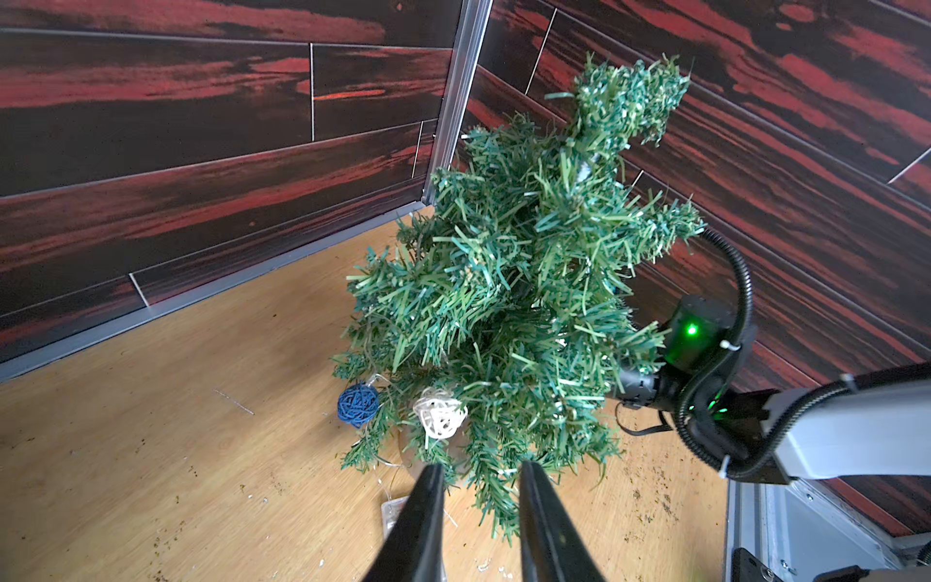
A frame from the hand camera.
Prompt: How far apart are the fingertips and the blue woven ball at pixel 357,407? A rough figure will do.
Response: 18 cm.

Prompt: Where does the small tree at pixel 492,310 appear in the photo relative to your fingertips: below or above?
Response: Above.

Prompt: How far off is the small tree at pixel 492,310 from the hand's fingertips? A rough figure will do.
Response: 10 cm.

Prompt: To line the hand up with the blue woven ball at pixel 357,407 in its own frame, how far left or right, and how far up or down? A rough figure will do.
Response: Left 9 cm, then down 9 cm.

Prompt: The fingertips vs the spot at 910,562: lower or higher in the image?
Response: Higher.

